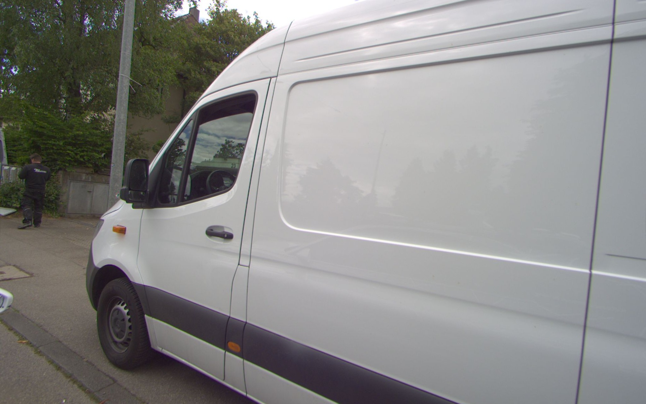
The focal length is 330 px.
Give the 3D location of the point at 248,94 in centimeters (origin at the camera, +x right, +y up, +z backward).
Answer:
(-47, 69, -206)

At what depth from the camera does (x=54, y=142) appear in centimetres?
1026

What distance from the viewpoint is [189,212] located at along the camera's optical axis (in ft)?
7.22

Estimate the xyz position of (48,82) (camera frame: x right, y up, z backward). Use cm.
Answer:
(-892, 399, -1072)

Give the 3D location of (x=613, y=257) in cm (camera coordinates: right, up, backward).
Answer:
(97, -15, -112)

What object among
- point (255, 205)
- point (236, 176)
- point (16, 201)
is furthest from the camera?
point (16, 201)

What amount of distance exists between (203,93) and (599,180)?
7.14ft

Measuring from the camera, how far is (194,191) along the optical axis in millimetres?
2168

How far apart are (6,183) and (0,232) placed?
465 cm

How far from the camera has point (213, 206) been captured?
6.87ft

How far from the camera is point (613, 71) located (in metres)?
1.02

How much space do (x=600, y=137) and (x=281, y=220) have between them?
1.26m

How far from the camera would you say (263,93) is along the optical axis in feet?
6.45

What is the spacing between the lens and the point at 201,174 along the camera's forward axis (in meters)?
2.32

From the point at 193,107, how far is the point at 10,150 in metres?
12.9

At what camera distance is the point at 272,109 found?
1.90m

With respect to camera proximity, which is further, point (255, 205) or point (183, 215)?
point (183, 215)

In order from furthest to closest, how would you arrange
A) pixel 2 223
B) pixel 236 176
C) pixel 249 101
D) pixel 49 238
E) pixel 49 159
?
pixel 49 159
pixel 2 223
pixel 49 238
pixel 249 101
pixel 236 176

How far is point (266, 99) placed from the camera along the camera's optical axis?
1.96 metres

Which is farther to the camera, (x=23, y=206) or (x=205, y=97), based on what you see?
(x=23, y=206)

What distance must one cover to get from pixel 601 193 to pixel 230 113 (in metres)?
2.22

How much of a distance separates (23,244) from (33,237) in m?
1.03

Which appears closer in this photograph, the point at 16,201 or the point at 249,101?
the point at 249,101
